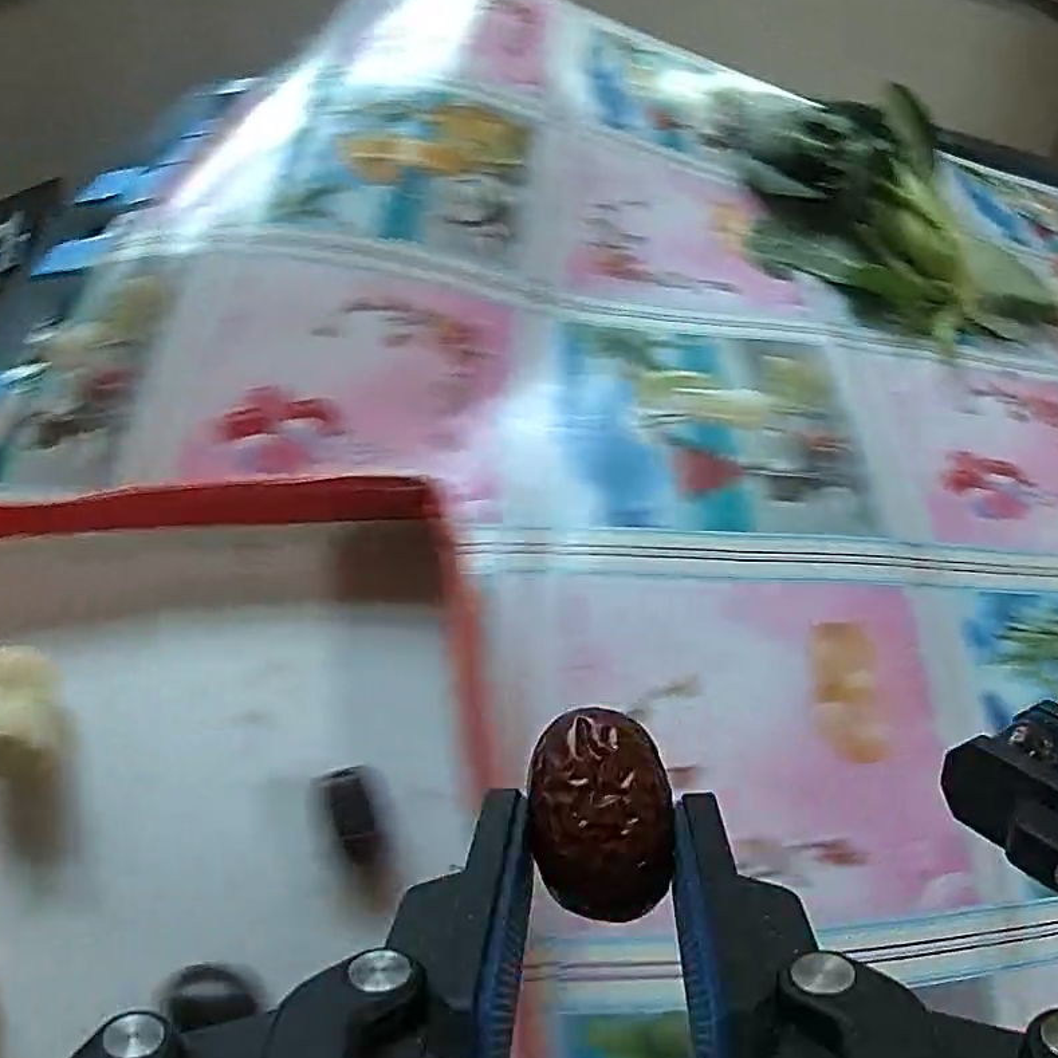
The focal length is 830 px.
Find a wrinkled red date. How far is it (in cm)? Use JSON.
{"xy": [596, 829], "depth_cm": 11.2}
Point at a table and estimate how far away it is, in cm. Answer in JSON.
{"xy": [878, 553], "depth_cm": 30.5}
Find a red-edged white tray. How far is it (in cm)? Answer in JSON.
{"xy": [166, 512], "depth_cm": 25.0}
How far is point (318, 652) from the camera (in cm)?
25.2
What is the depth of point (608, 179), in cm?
41.8
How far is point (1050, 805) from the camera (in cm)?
13.3
